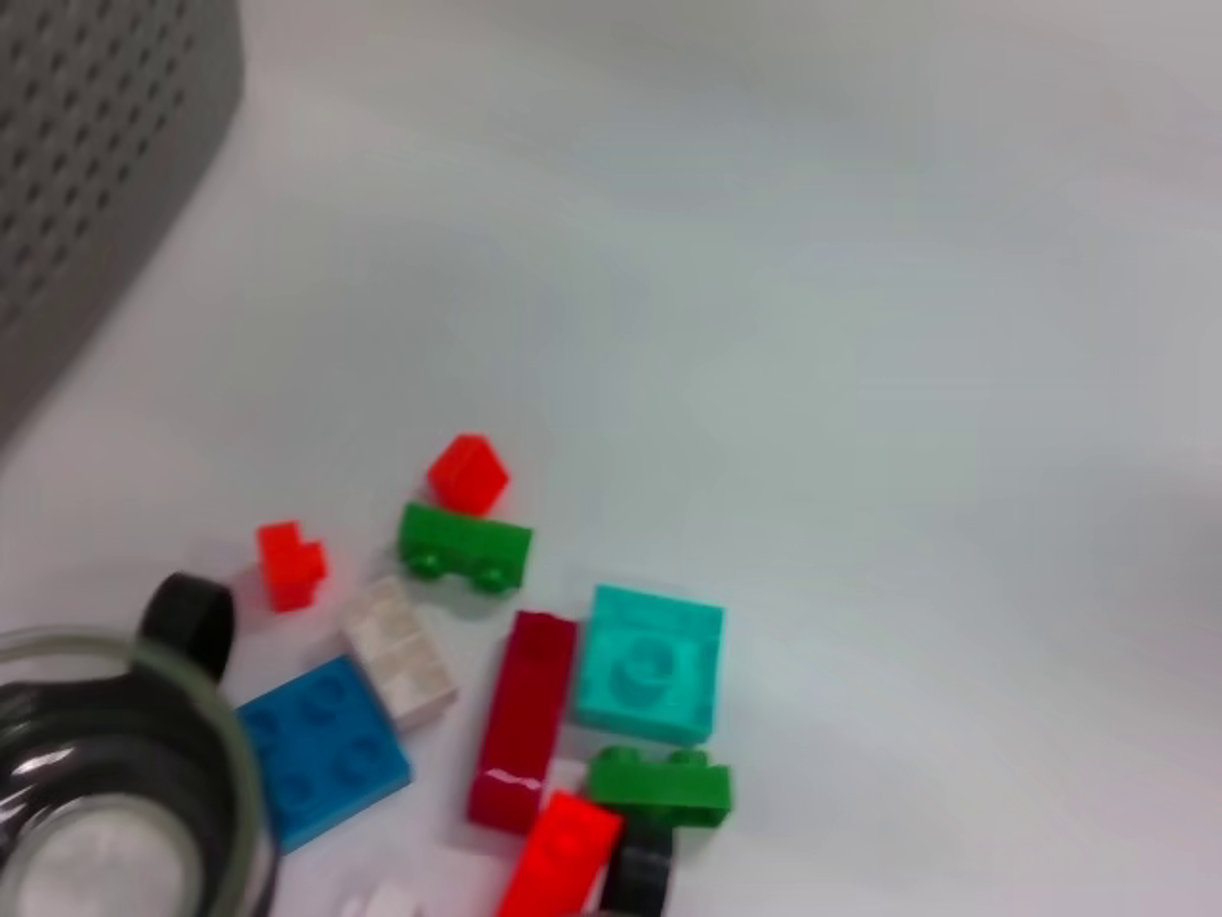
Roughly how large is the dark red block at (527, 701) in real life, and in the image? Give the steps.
Real size ≈ 4.9 cm
Edges: (497, 828), (549, 615)
Size in the image = √((549 - 497)² + (828 - 615)²) = 219 px
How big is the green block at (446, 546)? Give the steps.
Real size ≈ 3.0 cm
Edges: (400, 537), (525, 564)
Size in the image = √((525 - 400)² + (564 - 537)²) = 128 px
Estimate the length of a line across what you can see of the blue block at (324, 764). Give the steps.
Real size ≈ 3.2 cm
Edges: (283, 684), (351, 815)
Size in the image = √((351 - 283)² + (815 - 684)²) = 148 px
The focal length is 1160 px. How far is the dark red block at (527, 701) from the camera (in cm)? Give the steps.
Distance = focal length × real size / size in the image = 1160 × 4.9 / 219 = 26.0 cm
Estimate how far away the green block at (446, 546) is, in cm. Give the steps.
Distance = focal length × real size / size in the image = 1160 × 3.0 / 128 = 27.2 cm
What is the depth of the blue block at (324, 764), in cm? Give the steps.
Distance = focal length × real size / size in the image = 1160 × 3.2 / 148 = 25.1 cm
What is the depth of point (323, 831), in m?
0.248
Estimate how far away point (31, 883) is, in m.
0.233
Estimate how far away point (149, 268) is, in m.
0.325
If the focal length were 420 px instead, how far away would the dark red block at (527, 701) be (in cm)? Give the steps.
Distance = focal length × real size / size in the image = 420 × 4.9 / 219 = 9.4 cm
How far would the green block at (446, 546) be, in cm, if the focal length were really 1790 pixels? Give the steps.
Distance = focal length × real size / size in the image = 1790 × 3.0 / 128 = 42.0 cm
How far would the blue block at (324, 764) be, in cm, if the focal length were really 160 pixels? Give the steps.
Distance = focal length × real size / size in the image = 160 × 3.2 / 148 = 3.5 cm
